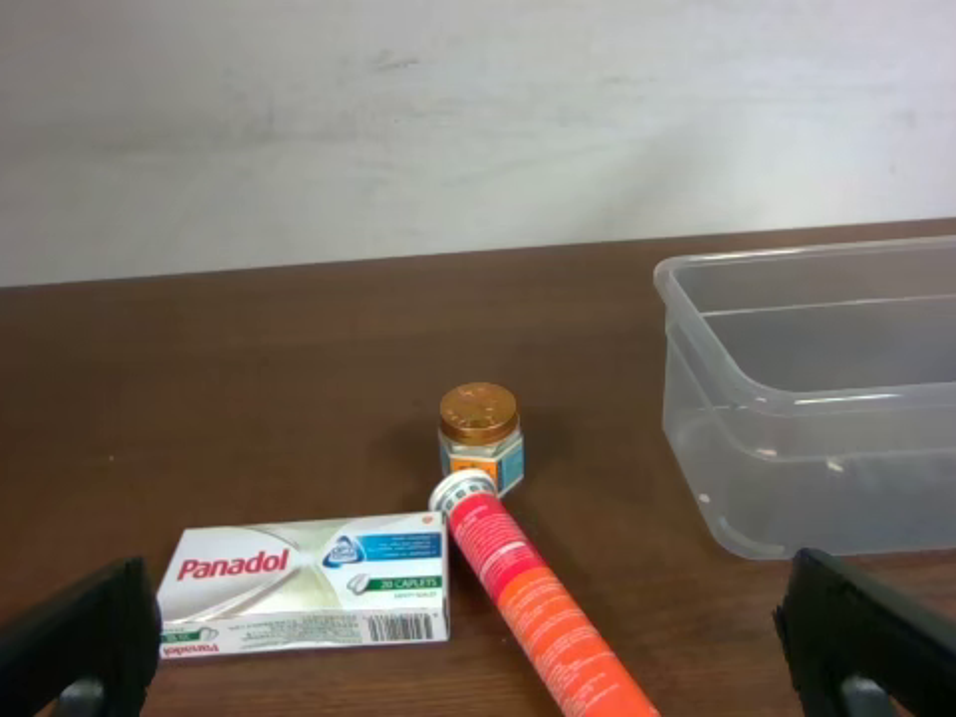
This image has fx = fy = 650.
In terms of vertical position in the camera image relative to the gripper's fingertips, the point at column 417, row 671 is further down.
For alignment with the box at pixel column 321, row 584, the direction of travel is left.
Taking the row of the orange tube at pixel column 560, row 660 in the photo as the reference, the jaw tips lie above it.
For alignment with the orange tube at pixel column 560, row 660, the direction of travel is right.
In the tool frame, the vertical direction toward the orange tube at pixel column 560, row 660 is down.
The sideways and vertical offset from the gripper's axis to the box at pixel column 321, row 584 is 6.2 centimeters to the left and 12.7 centimeters down.
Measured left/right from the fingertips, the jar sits 0.4 centimeters to the right.
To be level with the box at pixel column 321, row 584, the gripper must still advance 12.7 centimeters.
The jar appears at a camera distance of 31.6 centimeters.
